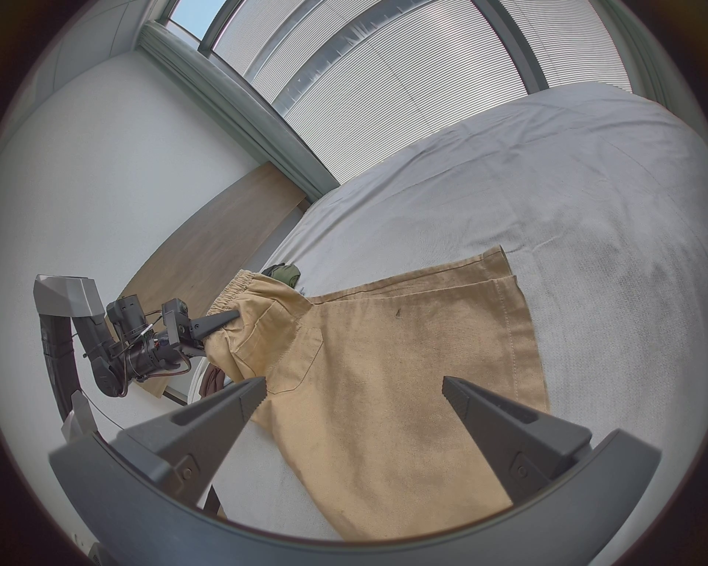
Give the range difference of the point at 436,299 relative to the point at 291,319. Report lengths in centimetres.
-10.4

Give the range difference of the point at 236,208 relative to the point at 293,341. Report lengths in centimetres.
66.9

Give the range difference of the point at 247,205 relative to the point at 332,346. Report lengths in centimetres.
76.1

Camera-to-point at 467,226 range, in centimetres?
23.8

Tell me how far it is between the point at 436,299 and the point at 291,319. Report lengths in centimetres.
22.1

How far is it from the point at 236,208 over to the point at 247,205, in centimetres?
7.1

